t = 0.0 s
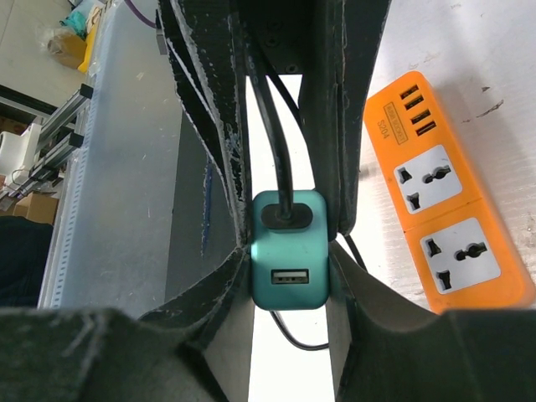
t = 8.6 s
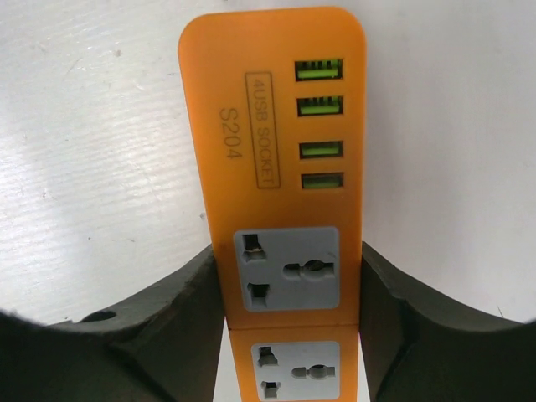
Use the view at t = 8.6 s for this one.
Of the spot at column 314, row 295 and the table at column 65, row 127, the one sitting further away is the table at column 65, row 127.
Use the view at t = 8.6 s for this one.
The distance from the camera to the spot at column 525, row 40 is 6.8 inches.
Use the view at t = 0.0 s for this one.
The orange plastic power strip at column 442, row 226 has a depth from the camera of 7.7 inches.
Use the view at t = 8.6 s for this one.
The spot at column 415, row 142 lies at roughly 7.5 inches from the camera.
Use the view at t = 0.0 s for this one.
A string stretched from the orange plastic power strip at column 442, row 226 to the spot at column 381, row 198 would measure 2.7 inches.
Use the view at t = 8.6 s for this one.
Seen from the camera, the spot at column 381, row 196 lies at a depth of 7.8 inches.
